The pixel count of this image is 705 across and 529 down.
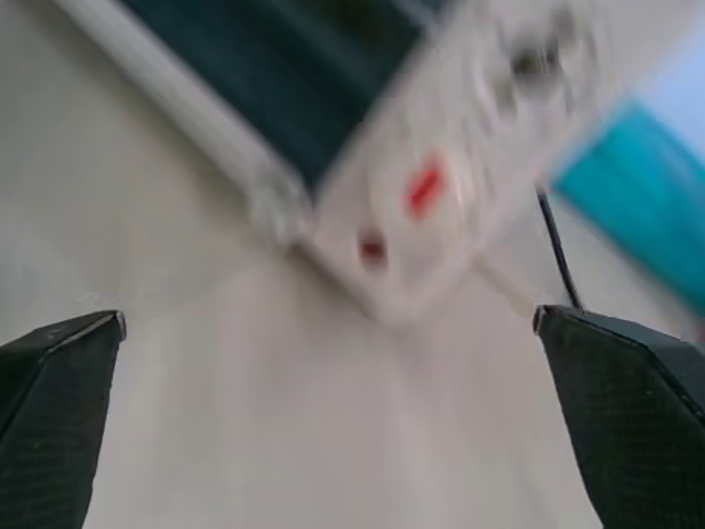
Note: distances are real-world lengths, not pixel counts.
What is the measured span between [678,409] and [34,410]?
0.07m

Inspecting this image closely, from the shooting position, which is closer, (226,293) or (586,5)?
(586,5)

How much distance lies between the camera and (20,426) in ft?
0.20

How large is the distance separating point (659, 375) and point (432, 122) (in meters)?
0.17

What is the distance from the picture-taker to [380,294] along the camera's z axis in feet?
0.86

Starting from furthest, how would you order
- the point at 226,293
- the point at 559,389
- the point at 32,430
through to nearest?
the point at 226,293 → the point at 559,389 → the point at 32,430

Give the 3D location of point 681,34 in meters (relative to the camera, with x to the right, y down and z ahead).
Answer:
(0.093, -0.065, 0.181)

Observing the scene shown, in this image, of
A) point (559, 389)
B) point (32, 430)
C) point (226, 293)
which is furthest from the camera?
point (226, 293)

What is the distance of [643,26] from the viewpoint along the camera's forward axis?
0.609ft

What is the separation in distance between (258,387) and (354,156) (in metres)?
0.10

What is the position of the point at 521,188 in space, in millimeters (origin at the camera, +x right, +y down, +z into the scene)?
(59, -27, 219)

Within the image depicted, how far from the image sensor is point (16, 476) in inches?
2.37

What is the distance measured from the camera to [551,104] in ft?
0.67

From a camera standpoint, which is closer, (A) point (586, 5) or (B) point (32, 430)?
(B) point (32, 430)

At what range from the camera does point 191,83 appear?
10.86 inches

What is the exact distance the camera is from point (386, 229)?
25.1 cm

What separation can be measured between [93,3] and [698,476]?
296 mm

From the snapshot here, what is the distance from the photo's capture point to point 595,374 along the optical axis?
87 mm

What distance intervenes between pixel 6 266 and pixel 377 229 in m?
0.14

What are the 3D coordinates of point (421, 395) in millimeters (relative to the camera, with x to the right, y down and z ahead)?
(32, 62, 284)

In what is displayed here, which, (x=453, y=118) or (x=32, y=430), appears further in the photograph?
(x=453, y=118)

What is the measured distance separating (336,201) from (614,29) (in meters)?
0.12

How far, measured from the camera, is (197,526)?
0.18 metres
